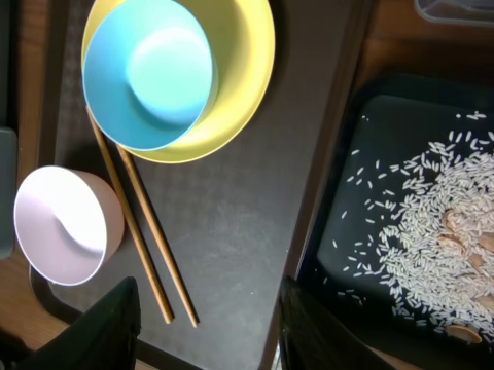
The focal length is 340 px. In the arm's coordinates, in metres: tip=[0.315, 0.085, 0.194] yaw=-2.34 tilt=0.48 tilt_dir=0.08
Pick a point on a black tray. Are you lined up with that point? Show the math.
Black tray: pixel (403, 109)
Going straight down, the gripper lands at: (293, 198)
Error right in the picture ≈ 0.077 m
Error up in the picture ≈ 0.072 m
Picture right, in the arm's axes = (cos(yaw), sin(yaw)) = (cos(-2.34), sin(-2.34)) = (-0.696, -0.718)
Picture up, in the arm's axes = (-sin(yaw), cos(yaw)) = (0.718, -0.696)
Move = error right · picture right + error up · picture up = 0.077 · (-0.696, -0.718) + 0.072 · (0.718, -0.696) = (-0.002, -0.105) m
Target = tip + move = (0.315, 0.085) + (-0.002, -0.105) = (0.313, -0.020) m
Distance to move = √((-0.002)² + (-0.105)²) = 0.105 m
Lined up (within 0.02 m)? 0.105 ≥ 0.02, so no
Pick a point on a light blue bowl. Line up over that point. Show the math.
Light blue bowl: pixel (147, 77)
Going straight down, the gripper lands at: (293, 198)
Error right in the picture ≈ -0.136 m
Error up in the picture ≈ 0.106 m
Picture right, in the arm's axes = (cos(yaw), sin(yaw)) = (cos(-2.34), sin(-2.34)) = (-0.696, -0.718)
Picture up, in the arm's axes = (-sin(yaw), cos(yaw)) = (0.718, -0.696)
Move = error right · picture right + error up · picture up = -0.136 · (-0.696, -0.718) + 0.106 · (0.718, -0.696) = (0.171, 0.024) m
Target = tip + move = (0.315, 0.085) + (0.171, 0.024) = (0.486, 0.109) m
Distance to move = √(0.171² + 0.024²) = 0.173 m
Already lined up (within 0.02 m)? 0.173 ≥ 0.02, so no
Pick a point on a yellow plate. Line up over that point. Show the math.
Yellow plate: pixel (236, 20)
Going straight down, the gripper lands at: (293, 198)
Error right in the picture ≈ -0.051 m
Error up in the picture ≈ 0.147 m
Picture right, in the arm's axes = (cos(yaw), sin(yaw)) = (cos(-2.34), sin(-2.34)) = (-0.696, -0.718)
Picture up, in the arm's axes = (-sin(yaw), cos(yaw)) = (0.718, -0.696)
Move = error right · picture right + error up · picture up = -0.051 · (-0.696, -0.718) + 0.147 · (0.718, -0.696) = (0.141, -0.066) m
Target = tip + move = (0.315, 0.085) + (0.141, -0.066) = (0.456, 0.019) m
Distance to move = √(0.141² + (-0.066)²) = 0.156 m
Already lined up (within 0.02 m)? 0.156 ≥ 0.02, so no
